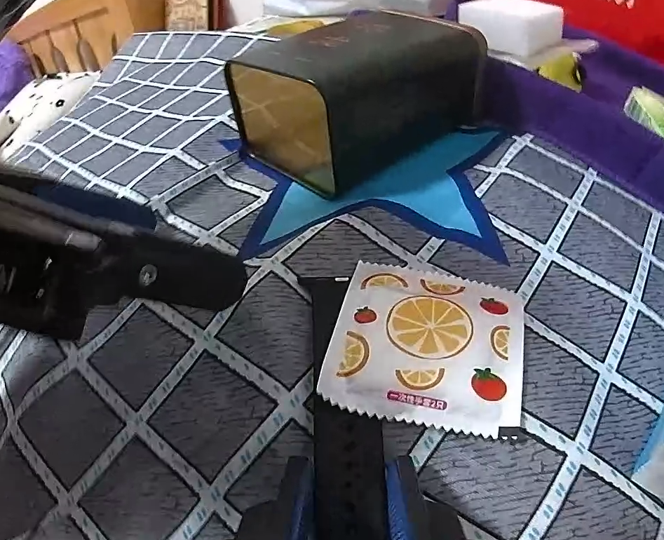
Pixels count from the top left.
1. How far is pixel (637, 170) from the black strap at (349, 514) (centimeters)? Reply in plain English.
I get 22.2 cm.
2. How far is pixel (333, 388) from pixel (392, 152) (centimeters)? Reply in plain English.
I get 12.8 cm.
3. How far is pixel (19, 117) from pixel (420, 201) (centimeters)? Reply in plain English.
I get 136.6 cm.
4. How far is pixel (133, 239) from pixel (87, 219) (centimeters)? Reply in plain English.
I get 1.4 cm.
